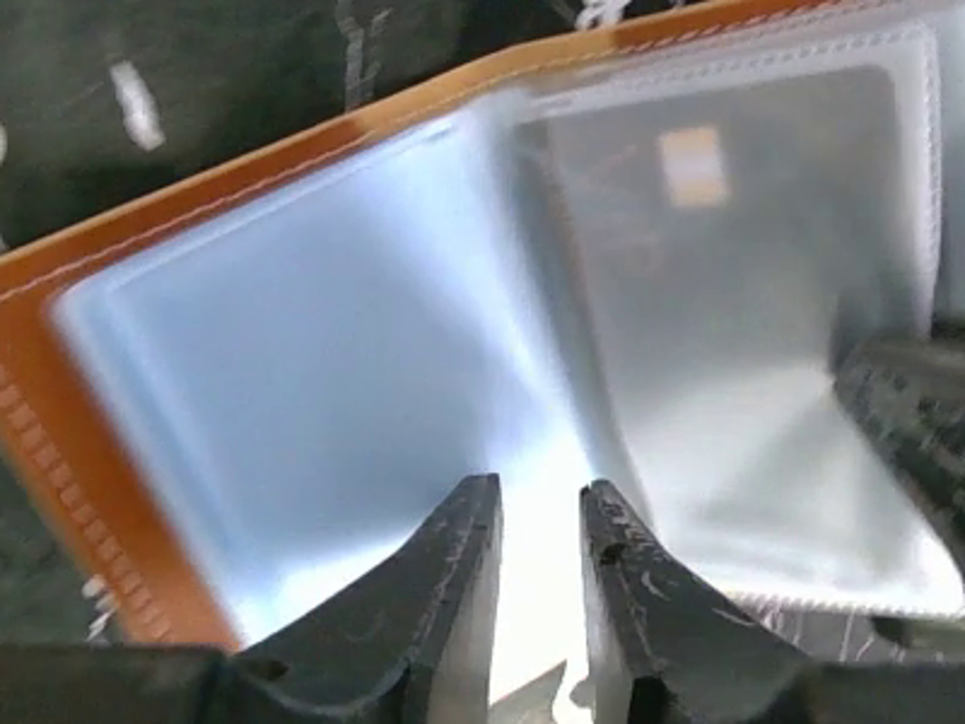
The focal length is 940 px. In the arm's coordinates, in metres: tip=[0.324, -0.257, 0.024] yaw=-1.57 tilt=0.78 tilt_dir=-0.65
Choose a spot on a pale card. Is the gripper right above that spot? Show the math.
Pale card: at (741, 252)
Spot straight below the gripper: (526, 493)
Gap right in the picture ≈ 0.019 m
Gap up in the picture ≈ 0.041 m
Picture right, in the arm's axes = (cos(yaw), sin(yaw)) = (cos(-1.57), sin(-1.57)) = (0.001, -1.000)
Picture up, in the arm's axes = (-sin(yaw), cos(yaw)) = (1.000, 0.001)
Move = gap right * picture right + gap up * picture up = 0.019 * (0.001, -1.000) + 0.041 * (1.000, 0.001) = (0.041, -0.019) m
Target = tip + move = (0.324, -0.257) + (0.041, -0.019) = (0.365, -0.276) m
Distance to move = sqrt(0.041^2 + (-0.019)^2) = 0.045 m
Lined up (within 0.02 m)? 0.045 >= 0.02, so no
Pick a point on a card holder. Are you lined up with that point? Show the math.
Card holder: at (18, 372)
Spot straight below the gripper: (526, 493)
Gap right in the picture ≈ -0.069 m
Gap up in the picture ≈ 0.028 m
Picture right, in the arm's axes = (cos(yaw), sin(yaw)) = (cos(-1.57), sin(-1.57)) = (0.001, -1.000)
Picture up, in the arm's axes = (-sin(yaw), cos(yaw)) = (1.000, 0.001)
Move = gap right * picture right + gap up * picture up = -0.069 * (0.001, -1.000) + 0.028 * (1.000, 0.001) = (0.028, 0.069) m
Target = tip + move = (0.324, -0.257) + (0.028, 0.069) = (0.352, -0.188) m
Distance to move = sqrt(0.028^2 + 0.069^2) = 0.074 m
Lined up (within 0.02 m)? 0.074 >= 0.02, so no
